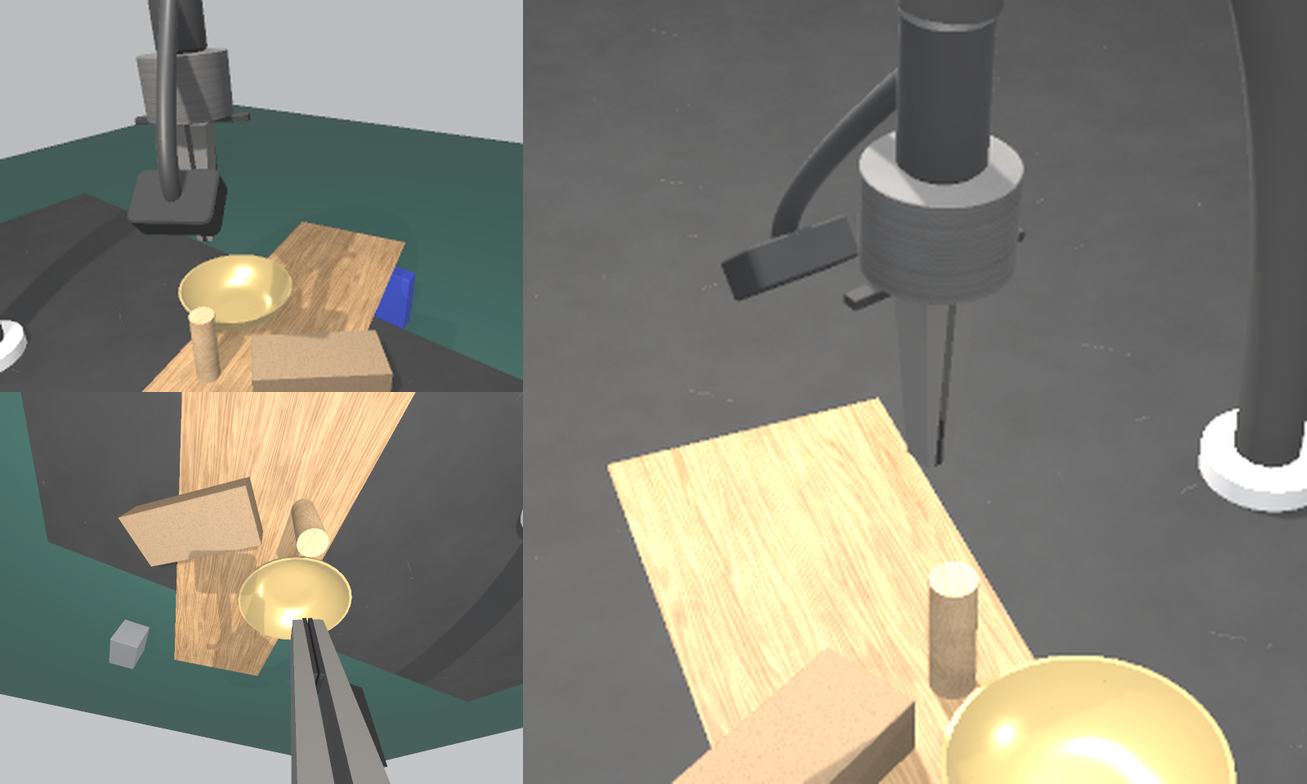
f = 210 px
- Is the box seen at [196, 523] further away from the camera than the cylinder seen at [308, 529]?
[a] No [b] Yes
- b
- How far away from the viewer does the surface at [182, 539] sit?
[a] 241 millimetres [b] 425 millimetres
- a
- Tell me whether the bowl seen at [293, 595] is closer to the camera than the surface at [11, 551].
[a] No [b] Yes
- b
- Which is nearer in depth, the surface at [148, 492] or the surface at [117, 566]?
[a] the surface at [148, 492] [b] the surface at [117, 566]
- a
